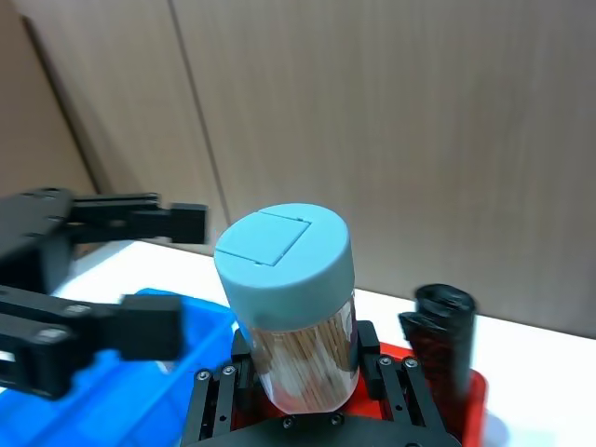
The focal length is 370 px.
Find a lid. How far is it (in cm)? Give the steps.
Pixel: (284, 264)
Endpoints: (219, 276), (351, 258)
Size in pixels = √((351 − 219)² + (276 − 258)²) = 133 px
True size ≈ 4.1 cm
Depth = focal length × true size / size in pixels = 370 × 4.1 / 133 = 11.4 cm
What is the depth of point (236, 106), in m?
0.535
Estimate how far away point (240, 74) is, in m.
0.505
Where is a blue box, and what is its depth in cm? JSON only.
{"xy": [127, 404], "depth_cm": 44.1}
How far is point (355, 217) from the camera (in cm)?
51.4
